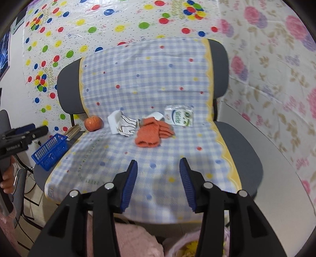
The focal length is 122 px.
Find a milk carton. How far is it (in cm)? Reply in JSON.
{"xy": [179, 118], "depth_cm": 45.4}
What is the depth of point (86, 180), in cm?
26.3
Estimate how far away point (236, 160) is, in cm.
27.3
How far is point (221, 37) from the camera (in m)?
0.486
